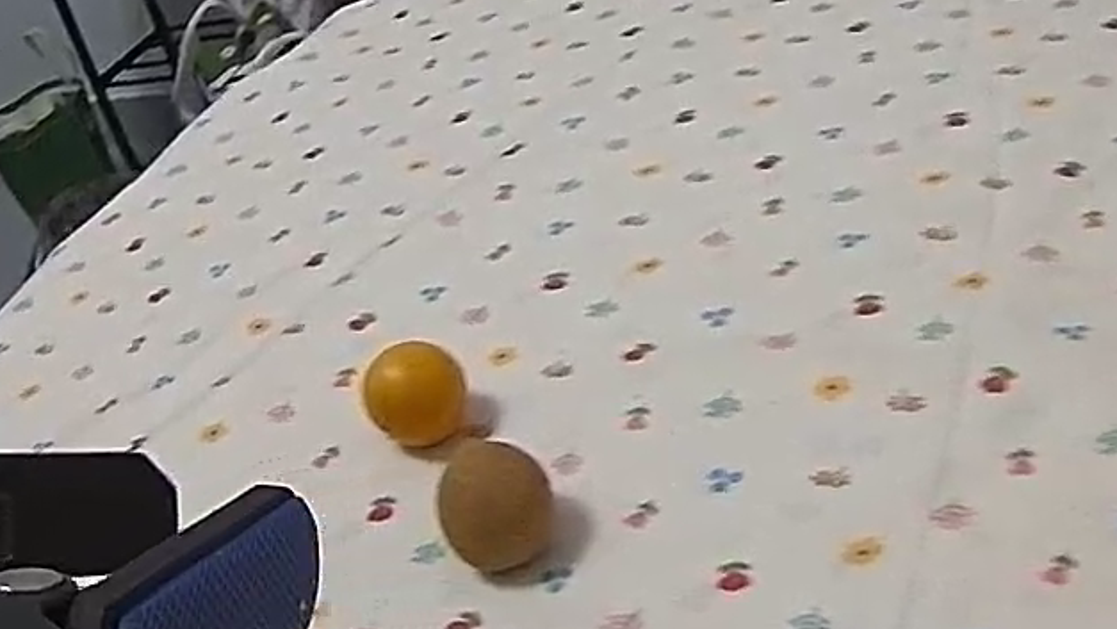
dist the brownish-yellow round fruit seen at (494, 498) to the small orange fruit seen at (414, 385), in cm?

Roughly 5.1 centimetres

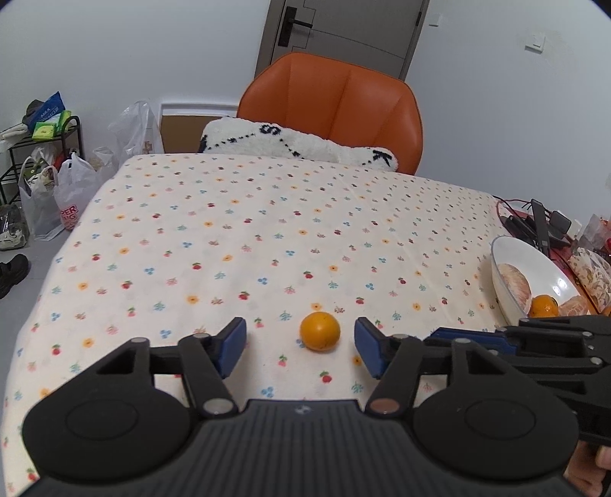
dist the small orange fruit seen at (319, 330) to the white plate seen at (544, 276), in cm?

Roughly 35.0 centimetres

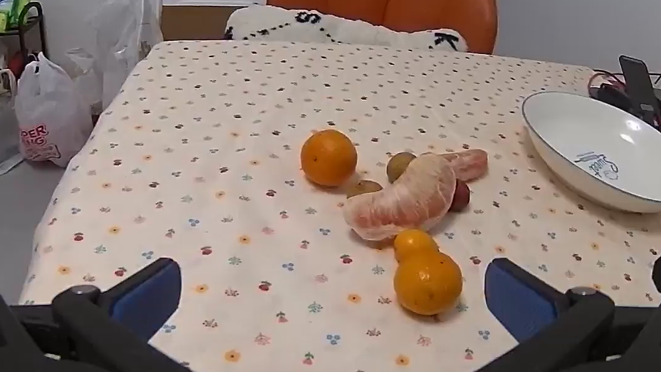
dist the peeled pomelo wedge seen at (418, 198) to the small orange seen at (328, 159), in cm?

Roughly 7.1 centimetres

